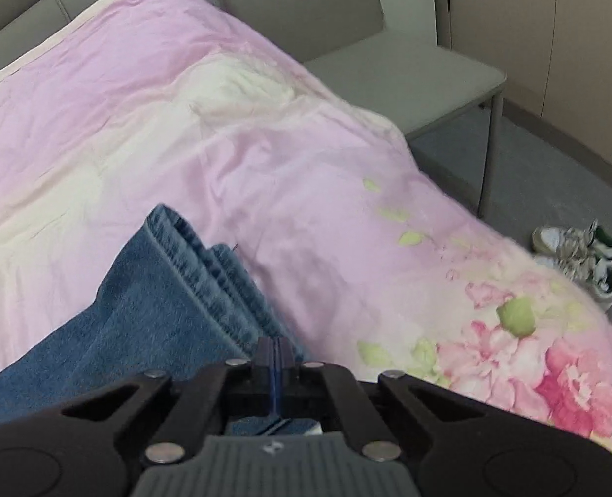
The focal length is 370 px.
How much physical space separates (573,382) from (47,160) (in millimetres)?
672

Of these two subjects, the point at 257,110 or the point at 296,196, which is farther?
the point at 257,110

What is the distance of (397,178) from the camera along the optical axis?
0.35 metres

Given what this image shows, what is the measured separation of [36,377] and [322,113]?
0.44 m

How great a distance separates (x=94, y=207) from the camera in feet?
1.20

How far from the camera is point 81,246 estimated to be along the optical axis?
334 millimetres

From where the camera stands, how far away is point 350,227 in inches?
11.24

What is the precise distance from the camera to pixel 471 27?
3.530ft

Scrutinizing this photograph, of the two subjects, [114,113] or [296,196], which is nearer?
[296,196]

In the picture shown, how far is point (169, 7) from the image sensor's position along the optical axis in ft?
1.76

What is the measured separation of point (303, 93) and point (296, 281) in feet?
1.10

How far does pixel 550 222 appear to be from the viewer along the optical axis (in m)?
1.03

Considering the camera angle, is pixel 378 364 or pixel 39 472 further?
pixel 378 364

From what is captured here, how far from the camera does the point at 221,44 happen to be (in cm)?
52.3

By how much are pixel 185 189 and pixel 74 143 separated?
0.919 ft

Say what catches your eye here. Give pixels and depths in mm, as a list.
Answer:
- grey chair (378,41): 854 mm

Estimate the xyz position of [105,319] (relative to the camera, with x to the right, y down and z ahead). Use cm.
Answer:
(-16.0, 5.6, 26.0)

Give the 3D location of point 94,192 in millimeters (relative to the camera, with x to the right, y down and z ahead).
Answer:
(-250, -69, 385)
